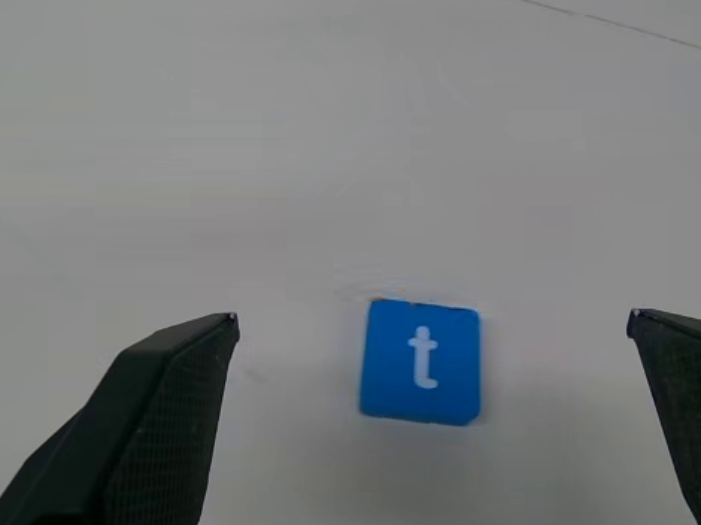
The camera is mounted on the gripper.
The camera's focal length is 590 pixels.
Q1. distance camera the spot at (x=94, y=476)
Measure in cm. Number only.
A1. 5.9

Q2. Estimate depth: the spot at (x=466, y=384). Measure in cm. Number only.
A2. 16.2

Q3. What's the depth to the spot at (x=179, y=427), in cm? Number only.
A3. 7.5

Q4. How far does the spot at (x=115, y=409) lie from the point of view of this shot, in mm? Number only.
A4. 67

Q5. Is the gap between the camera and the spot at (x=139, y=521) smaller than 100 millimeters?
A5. yes

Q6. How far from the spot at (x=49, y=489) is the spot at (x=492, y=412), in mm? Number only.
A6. 132

